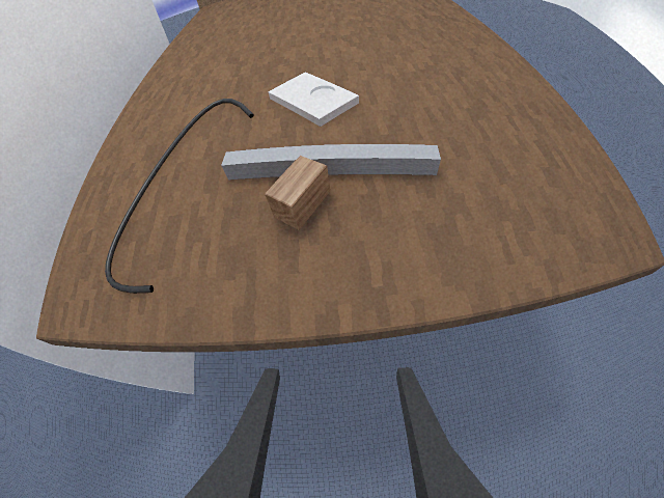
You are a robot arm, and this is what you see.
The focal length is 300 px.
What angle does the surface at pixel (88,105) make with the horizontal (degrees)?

90

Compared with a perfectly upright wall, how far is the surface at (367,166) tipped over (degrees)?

0

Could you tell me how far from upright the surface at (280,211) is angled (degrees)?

0

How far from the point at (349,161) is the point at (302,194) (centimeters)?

6.1

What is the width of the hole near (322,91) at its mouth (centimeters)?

3.0

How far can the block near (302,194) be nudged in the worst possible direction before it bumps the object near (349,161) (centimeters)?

0.7

